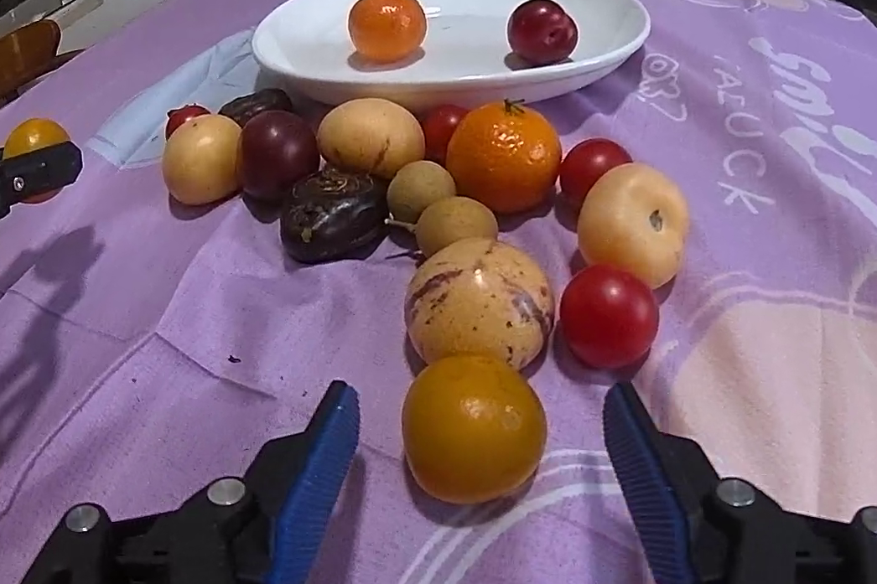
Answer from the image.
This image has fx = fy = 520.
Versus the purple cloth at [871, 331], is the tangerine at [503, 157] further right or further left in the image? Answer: Left.
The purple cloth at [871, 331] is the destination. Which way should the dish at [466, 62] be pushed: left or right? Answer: Right.
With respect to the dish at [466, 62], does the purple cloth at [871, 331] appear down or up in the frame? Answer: Down.
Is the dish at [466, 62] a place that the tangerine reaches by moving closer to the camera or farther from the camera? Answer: Farther.
